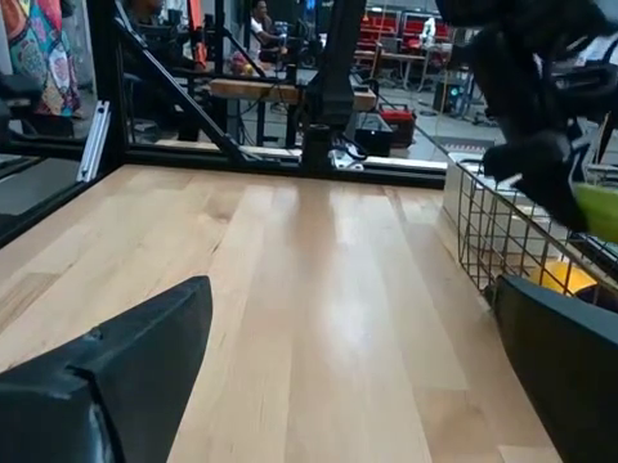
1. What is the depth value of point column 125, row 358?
0.068 meters
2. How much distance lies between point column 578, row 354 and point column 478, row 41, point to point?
0.394 meters
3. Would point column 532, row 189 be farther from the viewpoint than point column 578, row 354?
Yes
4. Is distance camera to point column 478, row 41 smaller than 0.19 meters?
No
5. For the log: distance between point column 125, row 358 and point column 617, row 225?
0.428 meters
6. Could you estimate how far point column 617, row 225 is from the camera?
0.369 meters
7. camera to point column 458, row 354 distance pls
0.349 meters
